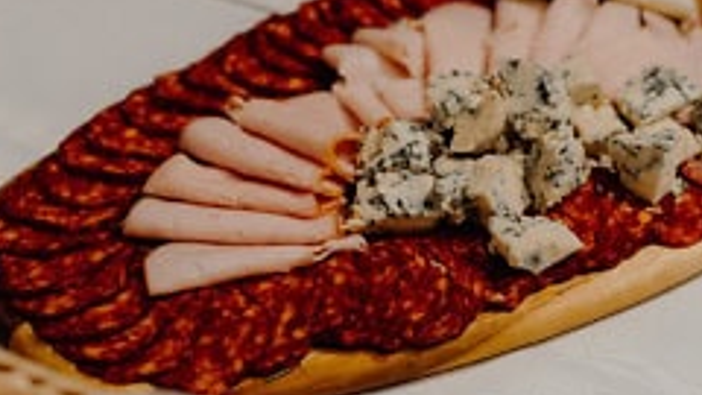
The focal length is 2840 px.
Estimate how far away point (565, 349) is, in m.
1.120
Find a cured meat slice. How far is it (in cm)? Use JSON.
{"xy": [223, 223], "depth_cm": 110.3}
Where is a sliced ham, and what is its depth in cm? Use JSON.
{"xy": [229, 261], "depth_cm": 109.3}
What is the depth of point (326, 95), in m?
1.169
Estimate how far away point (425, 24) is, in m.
1.213
